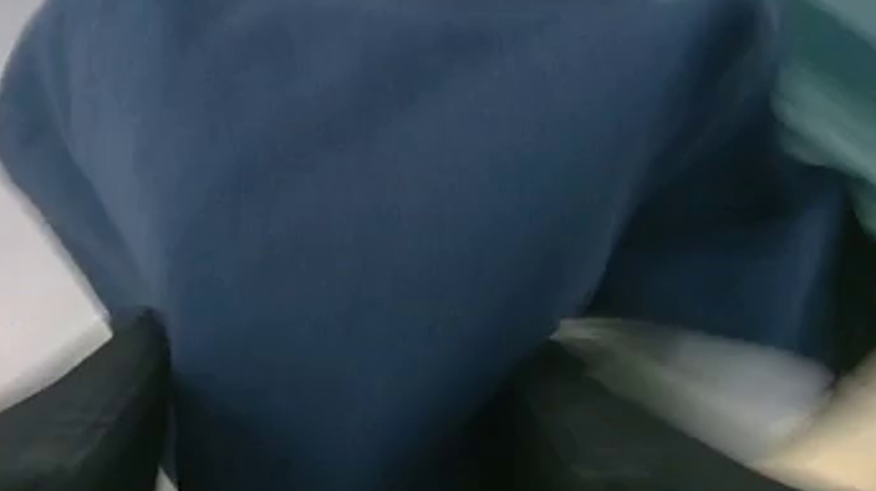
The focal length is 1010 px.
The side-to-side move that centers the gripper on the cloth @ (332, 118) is three millimetres right.
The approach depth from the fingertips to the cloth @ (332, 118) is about eleven millimetres.
